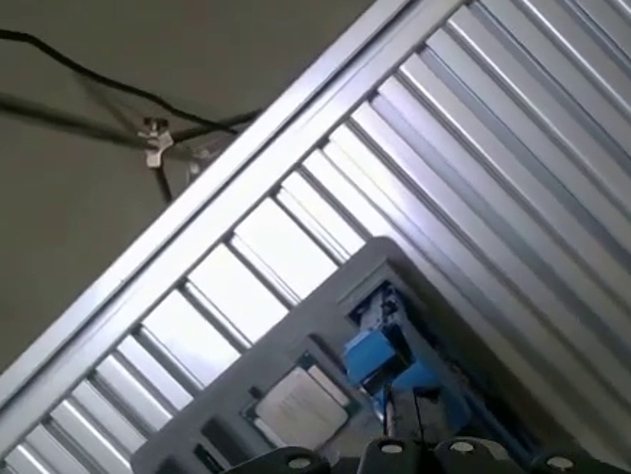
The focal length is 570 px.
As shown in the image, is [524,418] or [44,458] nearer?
[524,418]

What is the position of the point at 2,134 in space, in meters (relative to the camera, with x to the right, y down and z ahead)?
(-0.623, -0.206, 1.190)

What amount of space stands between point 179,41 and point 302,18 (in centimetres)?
24.7

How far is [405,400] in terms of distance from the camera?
15.0 centimetres

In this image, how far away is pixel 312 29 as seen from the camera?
1.095 meters

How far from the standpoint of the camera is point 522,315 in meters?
0.327

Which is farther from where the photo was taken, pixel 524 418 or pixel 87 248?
pixel 87 248

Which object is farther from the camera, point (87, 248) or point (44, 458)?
point (87, 248)

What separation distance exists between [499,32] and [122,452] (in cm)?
34.0

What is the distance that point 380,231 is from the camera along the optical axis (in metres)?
0.335

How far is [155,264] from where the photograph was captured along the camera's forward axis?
1.152ft

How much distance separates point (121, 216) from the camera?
1.153m

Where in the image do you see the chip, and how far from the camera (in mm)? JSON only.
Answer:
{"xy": [298, 406], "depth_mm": 322}

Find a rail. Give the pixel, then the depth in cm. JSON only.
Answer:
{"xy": [372, 352], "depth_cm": 17.6}

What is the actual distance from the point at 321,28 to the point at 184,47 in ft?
0.887

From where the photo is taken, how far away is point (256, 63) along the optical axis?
3.646 feet

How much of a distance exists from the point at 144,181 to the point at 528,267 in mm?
948

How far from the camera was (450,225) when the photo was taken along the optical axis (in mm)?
331

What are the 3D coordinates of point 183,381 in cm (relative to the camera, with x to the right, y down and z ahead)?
(-7.9, 8.8, 35.2)
